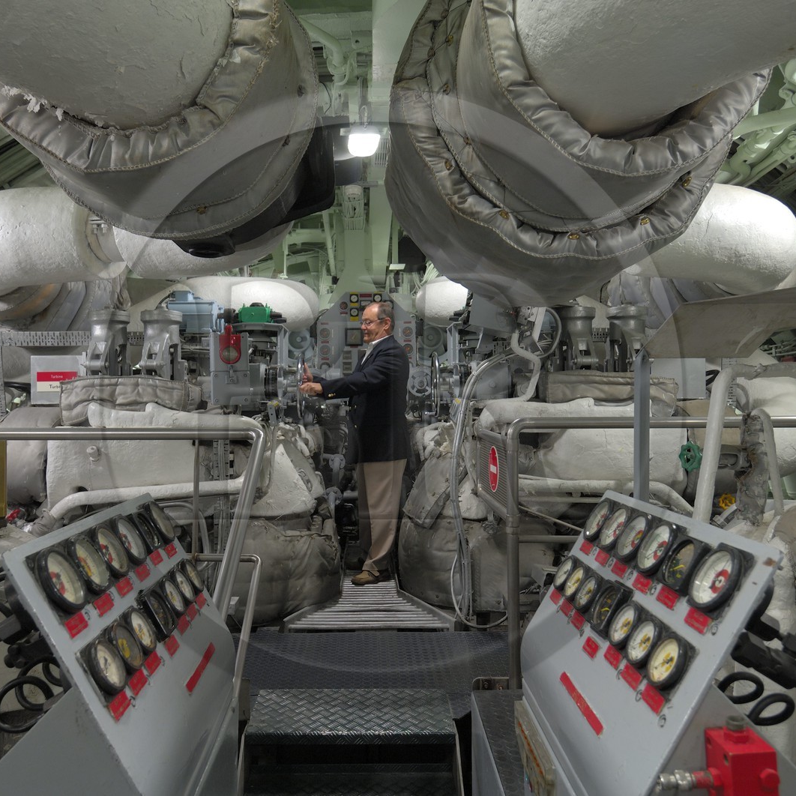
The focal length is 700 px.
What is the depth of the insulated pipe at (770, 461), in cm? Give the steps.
Edges: (758, 408), (782, 512)
Physical size ≈ 36.9 cm
Size in the image = sqrt((782 - 758)^2 + (512 - 408)^2) = 107 px
Depth = focal length * physical size / size in the image = 700 * 36.9 / 107 = 241.4 cm
